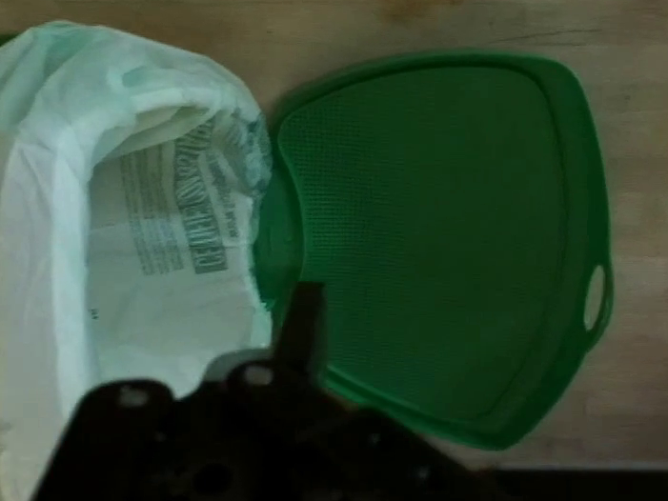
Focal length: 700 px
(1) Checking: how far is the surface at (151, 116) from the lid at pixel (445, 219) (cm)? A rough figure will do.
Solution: About 20 cm, straight-line.
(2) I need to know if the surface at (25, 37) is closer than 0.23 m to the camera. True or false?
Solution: False.
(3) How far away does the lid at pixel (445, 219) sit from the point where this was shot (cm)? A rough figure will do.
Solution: 44 cm or so.
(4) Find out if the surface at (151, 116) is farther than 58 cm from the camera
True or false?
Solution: False.
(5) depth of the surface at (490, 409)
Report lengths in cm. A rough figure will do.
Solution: Maybe 49 cm.
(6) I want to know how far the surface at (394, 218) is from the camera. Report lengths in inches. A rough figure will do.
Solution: The depth is 17 in.
